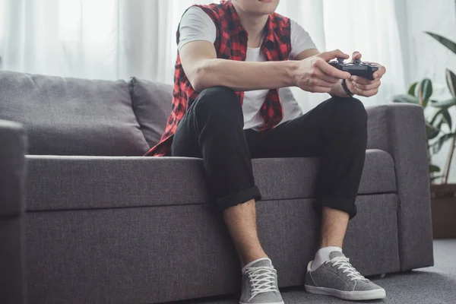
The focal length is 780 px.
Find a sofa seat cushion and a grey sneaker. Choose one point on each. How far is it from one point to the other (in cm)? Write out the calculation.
Sofa seat cushion: pixel (175, 180), depth ~ 246.0 cm
Grey sneaker: pixel (341, 280), depth ~ 242.9 cm
Gap in the image plane ~ 60.8 cm
Depth gap = 246.0 - 242.9 = 3.1 cm
Distance = sqrt(gap in the image plane**2 + depth gap**2) = sqrt(60.8**2 + 3.1**2) = 60.9 cm
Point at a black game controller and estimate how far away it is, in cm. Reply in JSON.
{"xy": [356, 68], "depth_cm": 250.0}
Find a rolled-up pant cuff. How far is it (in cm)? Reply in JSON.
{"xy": [239, 197], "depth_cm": 235.2}
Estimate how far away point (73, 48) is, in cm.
369.2
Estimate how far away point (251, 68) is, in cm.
244.4
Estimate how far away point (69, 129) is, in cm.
302.3
